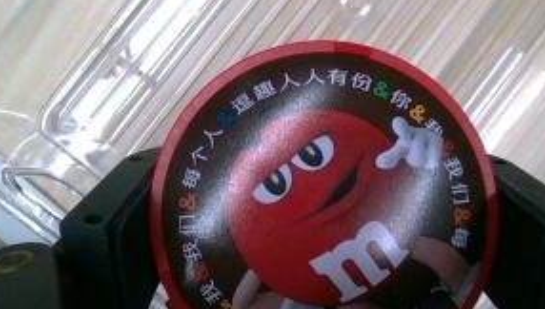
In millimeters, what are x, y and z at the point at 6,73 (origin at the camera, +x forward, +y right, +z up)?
(183, -114, 35)

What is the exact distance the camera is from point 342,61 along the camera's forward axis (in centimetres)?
6.7

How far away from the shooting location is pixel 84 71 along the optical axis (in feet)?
0.60

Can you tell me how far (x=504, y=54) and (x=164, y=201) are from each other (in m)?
0.18

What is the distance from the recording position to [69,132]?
18.1cm

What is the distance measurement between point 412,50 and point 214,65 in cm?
8.8

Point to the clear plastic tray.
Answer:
[170, 61]

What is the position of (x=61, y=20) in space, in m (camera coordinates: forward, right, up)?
(0.184, -0.091, 0.058)

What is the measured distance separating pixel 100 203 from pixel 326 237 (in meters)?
0.04

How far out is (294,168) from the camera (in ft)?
0.22

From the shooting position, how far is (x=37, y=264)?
0.06m

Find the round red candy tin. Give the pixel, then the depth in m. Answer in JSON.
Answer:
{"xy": [321, 214], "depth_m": 0.066}

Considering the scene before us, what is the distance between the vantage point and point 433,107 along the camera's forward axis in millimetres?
67

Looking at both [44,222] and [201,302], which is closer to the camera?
[201,302]

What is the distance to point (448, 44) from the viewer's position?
18.5cm

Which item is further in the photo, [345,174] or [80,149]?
[80,149]

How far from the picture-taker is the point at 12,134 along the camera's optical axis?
0.594 feet

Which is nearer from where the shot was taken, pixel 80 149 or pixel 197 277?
pixel 197 277

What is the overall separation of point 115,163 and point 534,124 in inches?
7.37
